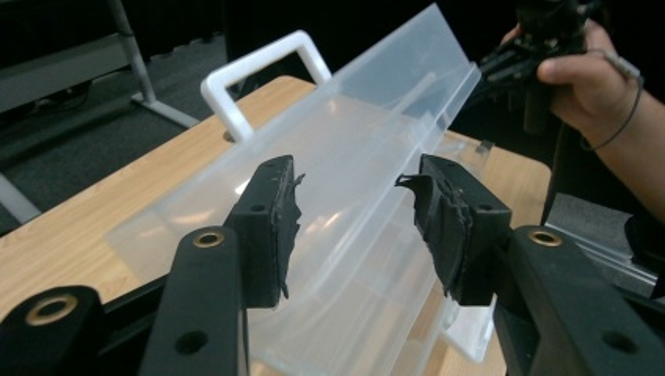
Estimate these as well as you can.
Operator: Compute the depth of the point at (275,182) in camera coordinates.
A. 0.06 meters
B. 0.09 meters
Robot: B
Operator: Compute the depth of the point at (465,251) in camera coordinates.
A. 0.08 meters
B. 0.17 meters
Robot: A
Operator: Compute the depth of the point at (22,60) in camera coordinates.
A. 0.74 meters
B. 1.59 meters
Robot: B
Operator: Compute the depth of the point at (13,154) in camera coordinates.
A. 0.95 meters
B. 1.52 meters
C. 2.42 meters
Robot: B
